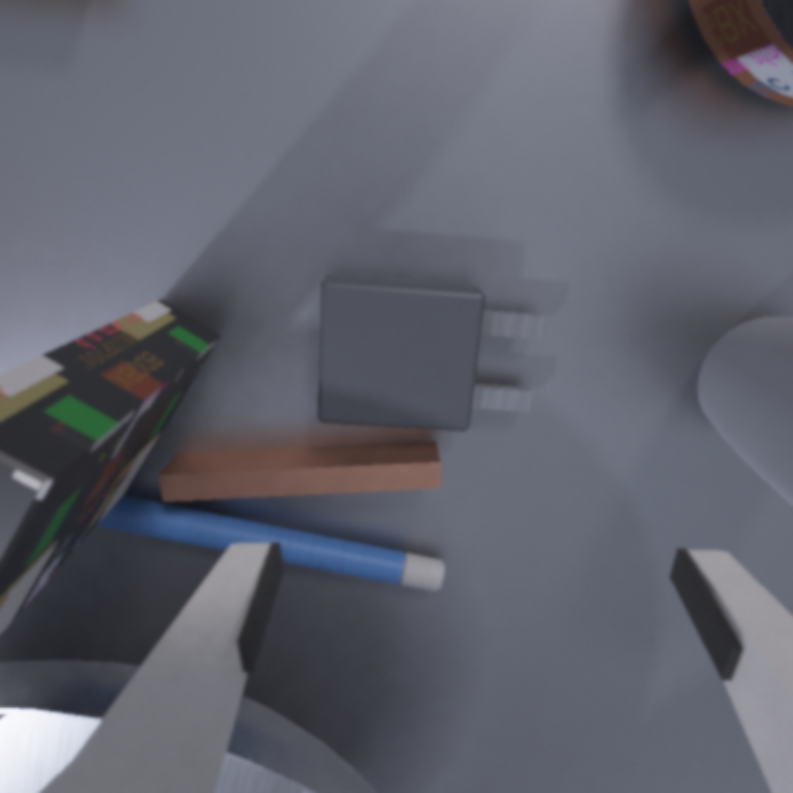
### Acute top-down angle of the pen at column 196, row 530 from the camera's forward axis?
73°

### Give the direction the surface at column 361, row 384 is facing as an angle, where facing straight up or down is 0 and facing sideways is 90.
0°

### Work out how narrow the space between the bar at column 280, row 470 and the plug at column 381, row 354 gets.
0.3 inches

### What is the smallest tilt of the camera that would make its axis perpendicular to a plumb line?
71°

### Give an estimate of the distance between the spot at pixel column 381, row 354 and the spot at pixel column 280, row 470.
1.8 inches

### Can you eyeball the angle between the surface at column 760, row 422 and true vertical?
4°

